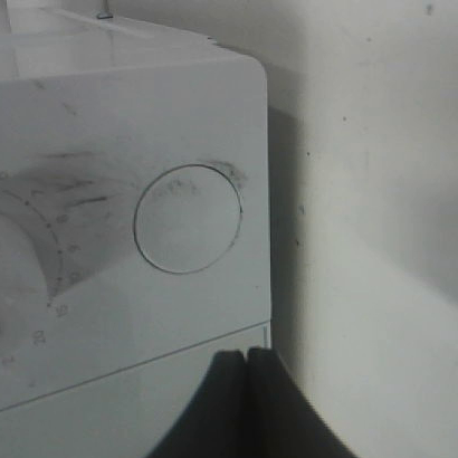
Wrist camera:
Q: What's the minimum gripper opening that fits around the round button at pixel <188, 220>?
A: Roughly 3.5 centimetres
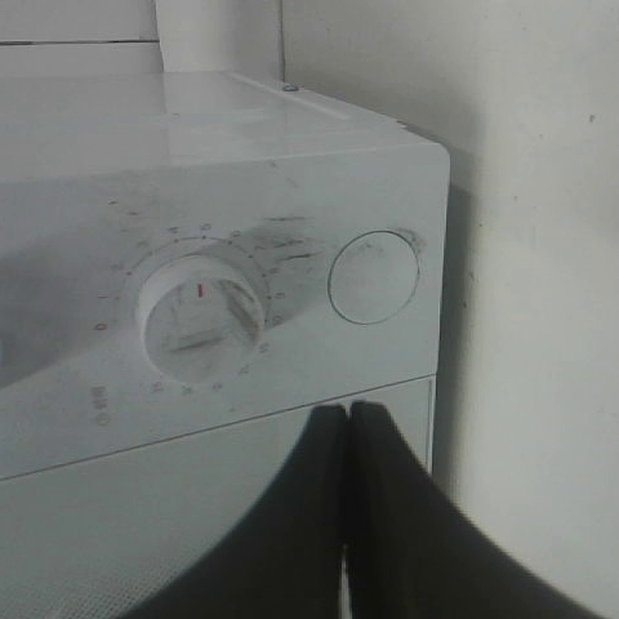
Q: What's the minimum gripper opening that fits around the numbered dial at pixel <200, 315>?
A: Roughly 3.5 centimetres
